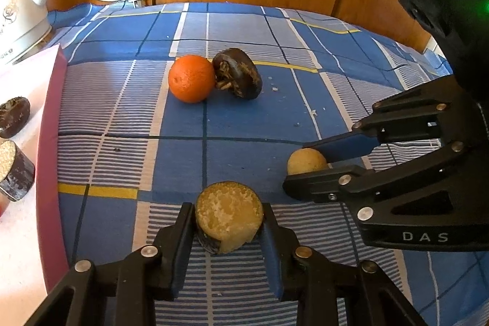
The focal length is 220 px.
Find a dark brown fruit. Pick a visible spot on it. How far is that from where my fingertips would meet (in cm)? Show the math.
Where the fingertips would meet: at (224, 208), depth ≈ 13.1 cm
Dark brown fruit: at (236, 71), depth ≈ 16.4 cm
Ahead = object depth - fingertip depth = 16.4 - 13.1 = 3.3 cm
Right of the fingertips ≈ 0.9 cm
Down from the fingertips ≈ -9.5 cm
Distance = √(ahead² + right² + down²) = √(3.3² + 0.9² + (-9.5)²) = 10.1 cm
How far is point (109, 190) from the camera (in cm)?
12.8
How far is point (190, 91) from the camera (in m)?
0.17
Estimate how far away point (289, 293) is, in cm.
6.5
